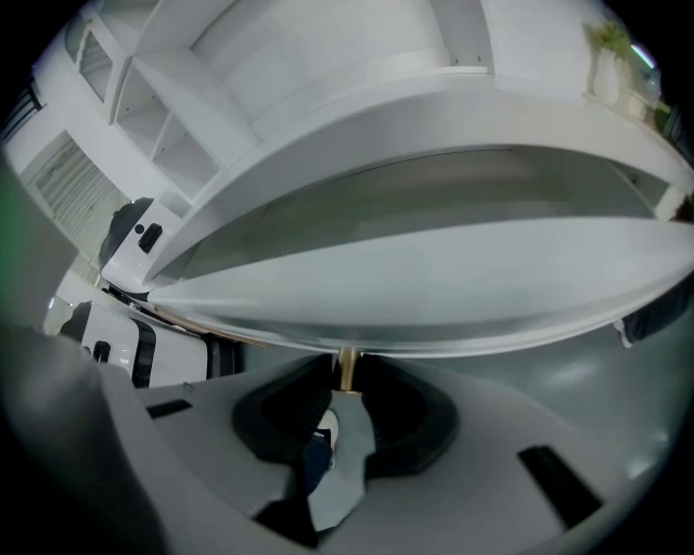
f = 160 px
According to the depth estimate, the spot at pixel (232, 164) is 37.8 cm from the camera.
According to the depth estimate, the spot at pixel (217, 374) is 75.5 cm from the camera.
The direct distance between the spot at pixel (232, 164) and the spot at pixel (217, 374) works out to 110.7 cm.
